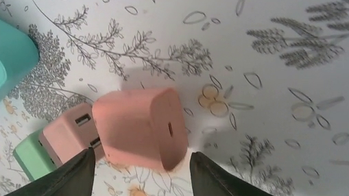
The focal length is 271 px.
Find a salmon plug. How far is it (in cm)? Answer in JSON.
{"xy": [141, 125], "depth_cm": 13.3}
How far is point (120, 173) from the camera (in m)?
0.208
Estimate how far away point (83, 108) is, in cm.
18.6
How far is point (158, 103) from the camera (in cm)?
13.1
